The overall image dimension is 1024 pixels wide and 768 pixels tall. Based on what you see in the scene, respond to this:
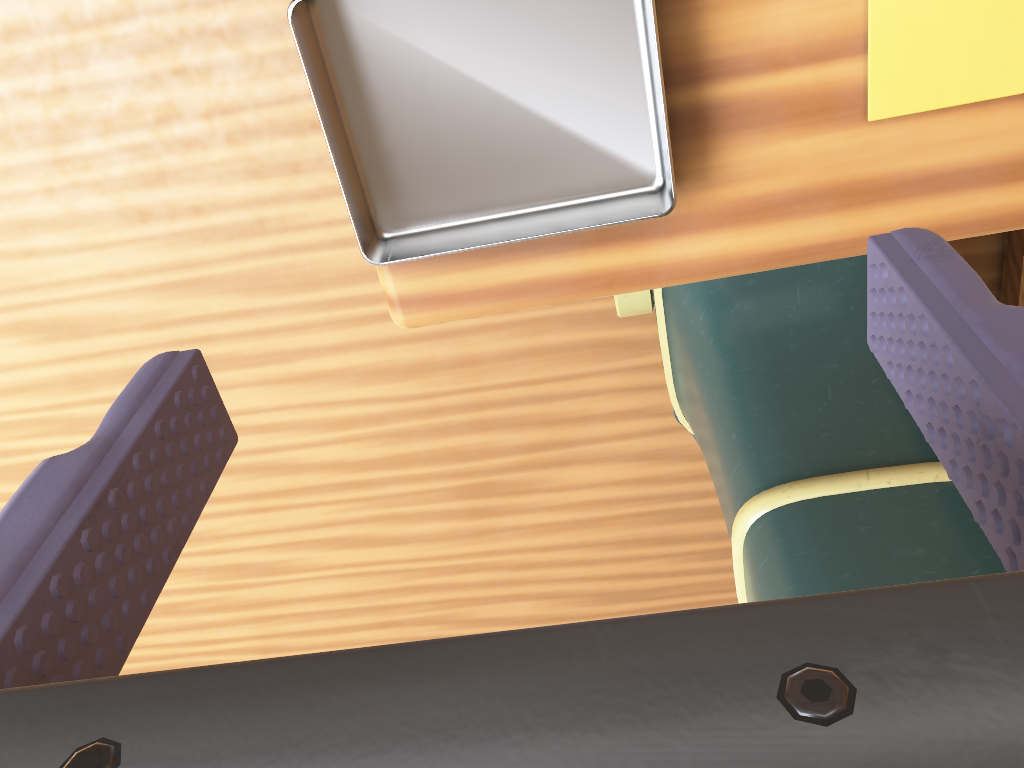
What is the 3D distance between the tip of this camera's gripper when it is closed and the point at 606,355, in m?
1.457

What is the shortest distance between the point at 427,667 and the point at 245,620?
81.81 inches

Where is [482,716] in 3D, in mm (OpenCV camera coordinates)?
(-2, 22, 61)

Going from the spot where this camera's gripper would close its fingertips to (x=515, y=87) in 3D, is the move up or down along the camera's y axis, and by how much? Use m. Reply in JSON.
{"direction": "up", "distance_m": 0.193}

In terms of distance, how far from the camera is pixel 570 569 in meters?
1.874

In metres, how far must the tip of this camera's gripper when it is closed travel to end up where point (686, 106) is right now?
0.505

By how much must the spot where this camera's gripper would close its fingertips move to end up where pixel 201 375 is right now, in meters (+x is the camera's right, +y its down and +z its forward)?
(-0.055, 0.005, 0.000)

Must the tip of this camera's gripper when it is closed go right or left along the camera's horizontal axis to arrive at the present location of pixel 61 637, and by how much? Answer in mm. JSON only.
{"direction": "left", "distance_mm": 57}

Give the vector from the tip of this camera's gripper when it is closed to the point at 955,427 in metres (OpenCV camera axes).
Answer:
(0.052, 0.012, -0.041)

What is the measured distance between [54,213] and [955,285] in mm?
1629

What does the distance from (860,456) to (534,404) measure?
800 mm

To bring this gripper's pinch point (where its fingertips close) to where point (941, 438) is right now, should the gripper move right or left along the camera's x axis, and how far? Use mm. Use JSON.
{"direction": "right", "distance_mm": 54}

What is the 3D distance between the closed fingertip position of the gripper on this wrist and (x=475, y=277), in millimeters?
537

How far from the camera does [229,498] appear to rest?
1810 mm

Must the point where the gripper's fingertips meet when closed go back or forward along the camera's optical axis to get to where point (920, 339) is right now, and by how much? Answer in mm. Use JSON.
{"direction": "back", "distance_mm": 31}

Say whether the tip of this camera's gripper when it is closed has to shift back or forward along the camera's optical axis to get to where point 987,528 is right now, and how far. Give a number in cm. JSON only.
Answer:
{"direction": "back", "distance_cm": 4.5}

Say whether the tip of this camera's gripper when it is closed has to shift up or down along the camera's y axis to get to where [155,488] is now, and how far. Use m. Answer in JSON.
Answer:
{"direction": "down", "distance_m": 0.022}

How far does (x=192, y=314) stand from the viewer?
5.217 ft

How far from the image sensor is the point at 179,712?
2.62 inches

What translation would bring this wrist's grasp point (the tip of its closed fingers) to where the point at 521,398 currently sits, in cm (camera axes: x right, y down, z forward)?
(1.5, 3.3, 150.3)
